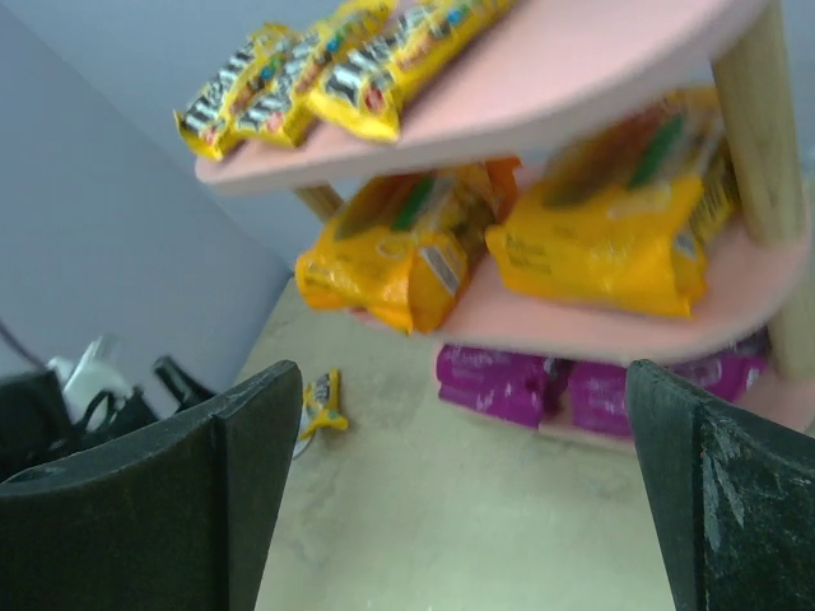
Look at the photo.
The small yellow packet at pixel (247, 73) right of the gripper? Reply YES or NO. NO.
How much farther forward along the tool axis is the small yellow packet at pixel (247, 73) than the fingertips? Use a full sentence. Along the gripper's pointing direction, the small yellow packet at pixel (247, 73) lies ahead of the fingertips by 0.279 metres.
